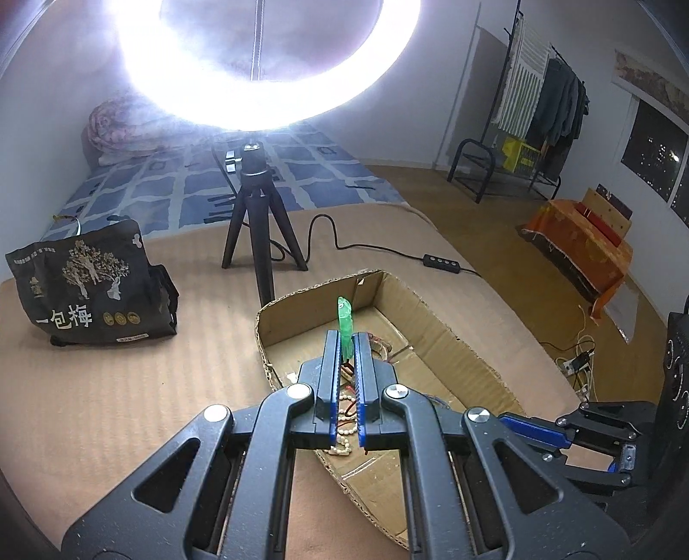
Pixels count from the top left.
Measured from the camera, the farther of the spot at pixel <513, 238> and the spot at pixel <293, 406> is the spot at pixel <513, 238>.
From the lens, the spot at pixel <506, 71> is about 111.0 cm away.
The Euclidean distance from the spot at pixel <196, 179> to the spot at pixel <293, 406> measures 69.7 cm.
